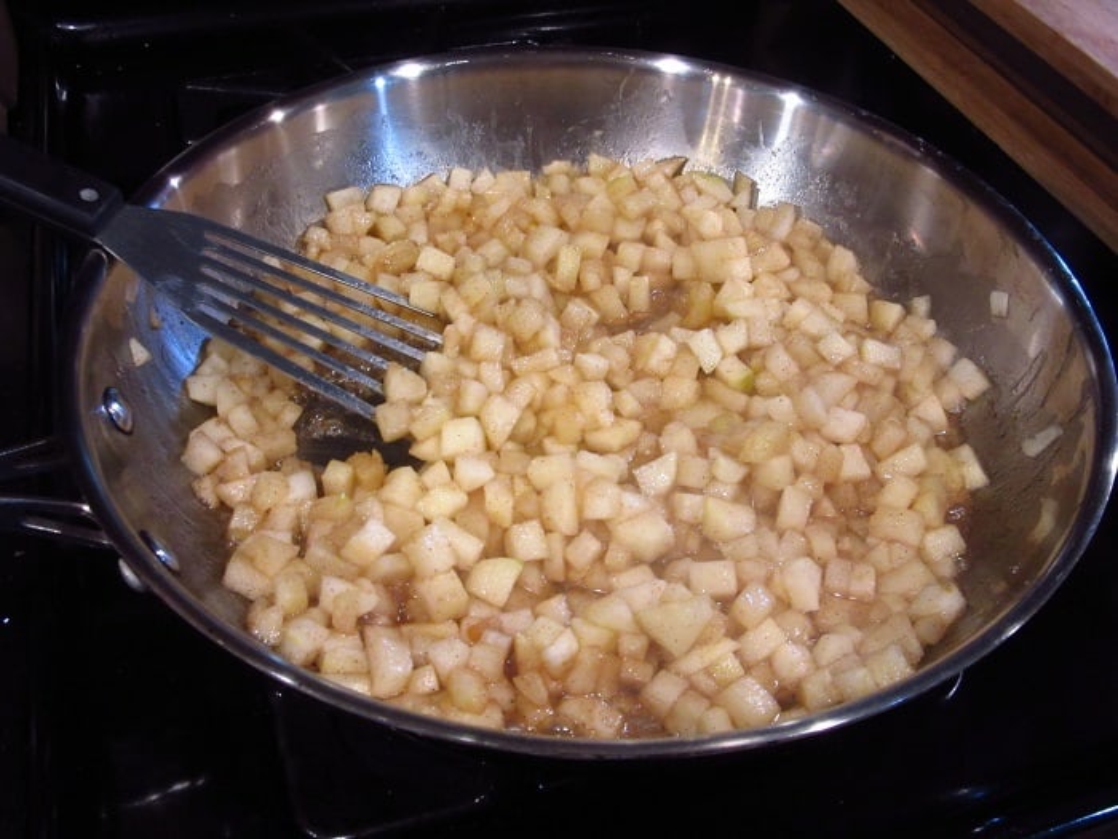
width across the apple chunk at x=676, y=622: 0.6 in.
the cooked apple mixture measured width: 9.1 in.
